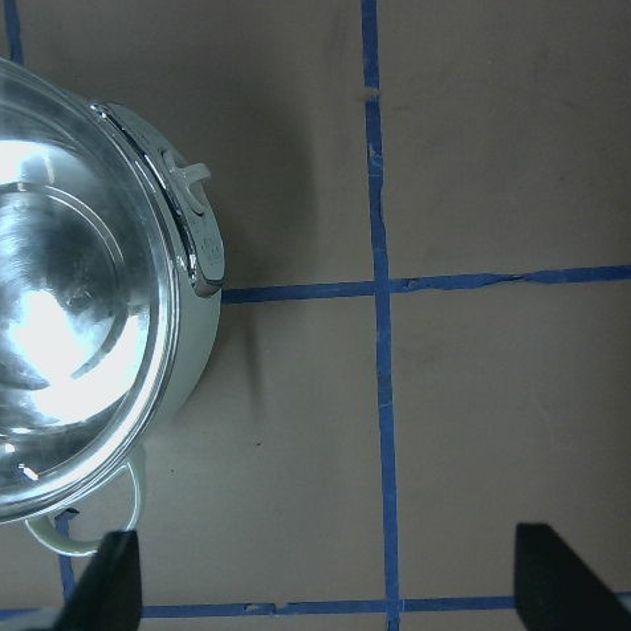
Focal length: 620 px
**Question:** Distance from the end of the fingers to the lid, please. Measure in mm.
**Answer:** 278 mm

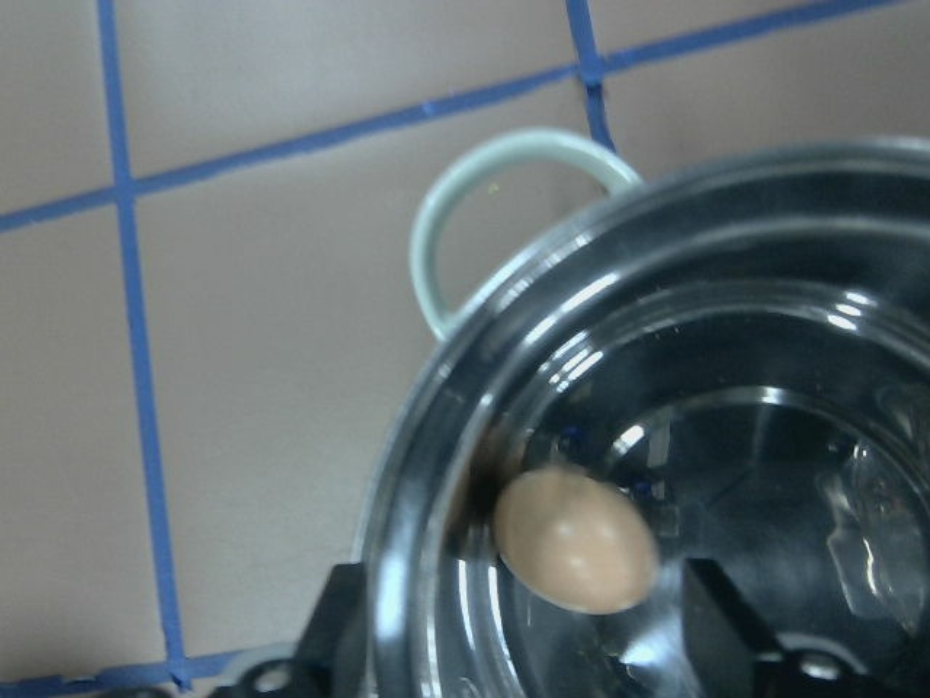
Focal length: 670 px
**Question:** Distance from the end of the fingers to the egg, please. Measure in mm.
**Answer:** 69 mm

